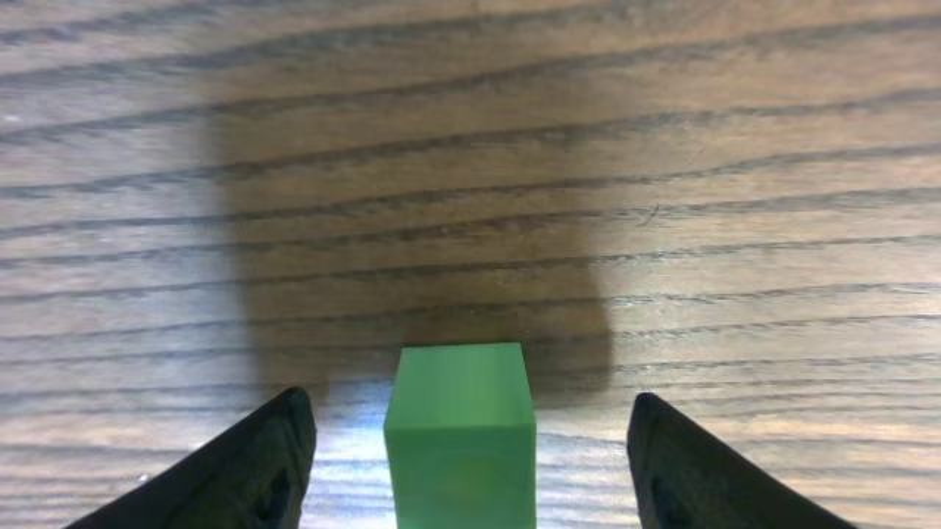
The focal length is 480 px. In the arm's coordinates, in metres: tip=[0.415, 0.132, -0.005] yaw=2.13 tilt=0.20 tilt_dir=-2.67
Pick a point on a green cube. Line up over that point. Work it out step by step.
Green cube: pixel (459, 415)
Spot straight below the gripper: (469, 417)
Error right in the image ≈ -0.003 m
Error up in the image ≈ 0.009 m
Image right, in the arm's axes = (cos(yaw), sin(yaw)) = (cos(2.13), sin(2.13)) = (-0.531, 0.848)
Image up, in the arm's axes = (-sin(yaw), cos(yaw)) = (-0.848, -0.531)
Move = error right * image right + error up * image up = -0.003 * (-0.531, 0.848) + 0.009 * (-0.848, -0.531) = (-0.006, -0.007) m
Target = tip + move = (0.415, 0.132) + (-0.006, -0.007) = (0.409, 0.125) m
Length of the move = sqrt((-0.006)^2 + (-0.007)^2) = 0.009 m
Lined up before moving (within 0.02 m)? 0.009 < 0.02, so yes
